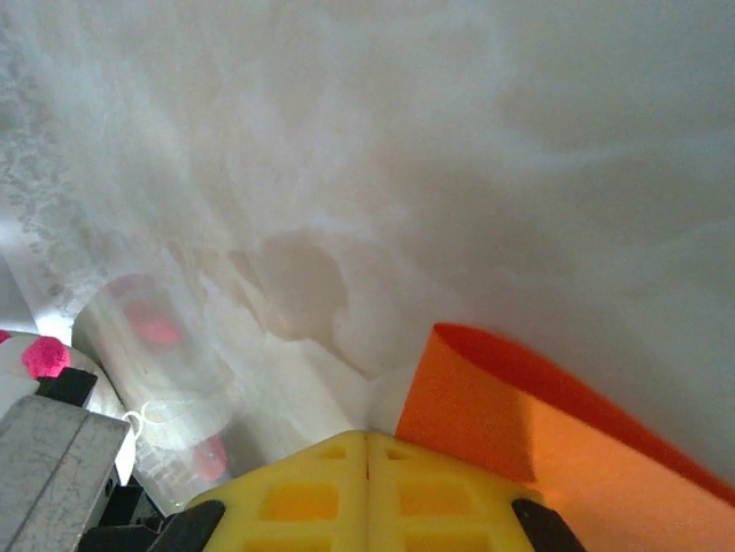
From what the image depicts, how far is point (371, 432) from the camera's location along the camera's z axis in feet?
0.28

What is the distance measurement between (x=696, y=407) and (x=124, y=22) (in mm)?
123

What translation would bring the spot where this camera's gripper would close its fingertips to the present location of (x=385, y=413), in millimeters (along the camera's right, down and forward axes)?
(3, -10, -7)

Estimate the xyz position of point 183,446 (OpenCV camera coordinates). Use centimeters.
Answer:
(-9.2, 8.3, 22.5)

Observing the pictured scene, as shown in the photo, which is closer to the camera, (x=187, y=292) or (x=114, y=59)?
(x=114, y=59)

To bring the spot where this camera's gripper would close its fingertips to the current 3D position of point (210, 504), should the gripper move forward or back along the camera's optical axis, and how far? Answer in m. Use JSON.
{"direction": "back", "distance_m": 0.031}

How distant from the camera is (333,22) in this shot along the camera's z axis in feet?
0.19

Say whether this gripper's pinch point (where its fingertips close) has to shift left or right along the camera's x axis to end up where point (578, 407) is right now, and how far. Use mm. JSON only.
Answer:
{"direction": "right", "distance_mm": 26}

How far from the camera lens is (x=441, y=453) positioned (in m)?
0.08

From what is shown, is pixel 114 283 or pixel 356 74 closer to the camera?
pixel 356 74

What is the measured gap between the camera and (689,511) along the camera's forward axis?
0.05 m

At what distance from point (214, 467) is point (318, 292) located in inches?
5.84

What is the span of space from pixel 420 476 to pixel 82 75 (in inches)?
5.40

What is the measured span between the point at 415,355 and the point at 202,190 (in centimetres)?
6.3

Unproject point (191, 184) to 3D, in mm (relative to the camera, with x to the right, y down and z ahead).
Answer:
(-41, -23, 105)

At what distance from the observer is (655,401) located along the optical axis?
49mm

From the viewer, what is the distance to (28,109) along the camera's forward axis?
18.0 centimetres

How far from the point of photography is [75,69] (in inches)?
5.04

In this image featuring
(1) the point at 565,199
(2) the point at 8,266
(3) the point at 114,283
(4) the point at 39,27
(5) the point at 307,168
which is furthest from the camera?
(2) the point at 8,266

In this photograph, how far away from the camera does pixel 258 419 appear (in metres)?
0.14

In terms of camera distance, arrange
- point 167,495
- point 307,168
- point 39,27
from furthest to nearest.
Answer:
point 167,495
point 39,27
point 307,168

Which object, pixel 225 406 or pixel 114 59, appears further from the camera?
pixel 225 406

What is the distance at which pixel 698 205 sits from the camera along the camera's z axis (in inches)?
1.54

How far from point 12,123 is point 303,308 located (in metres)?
0.21

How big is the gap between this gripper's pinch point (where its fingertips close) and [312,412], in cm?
2.0

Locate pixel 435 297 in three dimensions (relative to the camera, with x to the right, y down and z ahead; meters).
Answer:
(0.010, 0.002, 0.065)
